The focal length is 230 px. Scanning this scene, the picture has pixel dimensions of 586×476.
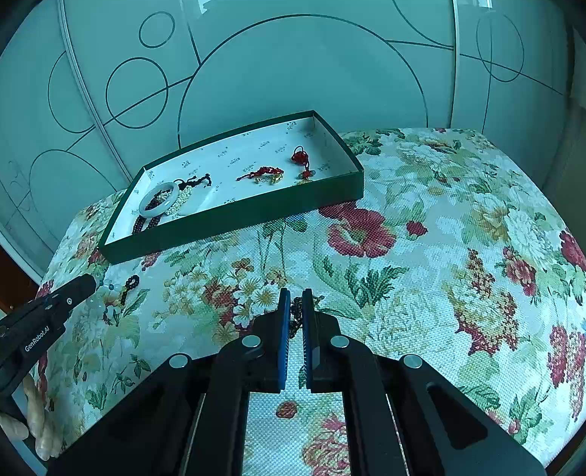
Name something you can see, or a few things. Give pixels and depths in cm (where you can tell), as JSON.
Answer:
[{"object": "floral cloth", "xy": [429, 259], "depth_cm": 17.4}, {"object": "dark beaded strand", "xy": [295, 312]}]

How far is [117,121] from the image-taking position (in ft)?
1.078

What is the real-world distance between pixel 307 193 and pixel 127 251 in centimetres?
22.4

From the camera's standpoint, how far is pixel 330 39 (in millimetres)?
267

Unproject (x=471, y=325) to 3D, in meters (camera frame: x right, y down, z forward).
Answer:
(0.134, 0.066, 0.128)

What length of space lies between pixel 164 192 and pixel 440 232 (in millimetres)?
358

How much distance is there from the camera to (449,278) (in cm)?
15.8

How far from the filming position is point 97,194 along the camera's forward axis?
0.447 m

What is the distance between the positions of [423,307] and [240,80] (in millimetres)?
402

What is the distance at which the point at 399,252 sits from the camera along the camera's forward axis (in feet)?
0.610

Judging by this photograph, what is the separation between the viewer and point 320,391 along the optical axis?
0.216ft

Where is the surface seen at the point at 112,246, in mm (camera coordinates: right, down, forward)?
(-217, 10, 220)

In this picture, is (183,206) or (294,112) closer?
(183,206)

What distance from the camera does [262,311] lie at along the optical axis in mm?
174

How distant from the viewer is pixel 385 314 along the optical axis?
153 millimetres

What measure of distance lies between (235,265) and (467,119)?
538mm

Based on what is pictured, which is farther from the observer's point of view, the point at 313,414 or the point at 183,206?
the point at 183,206

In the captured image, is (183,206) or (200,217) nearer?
(200,217)
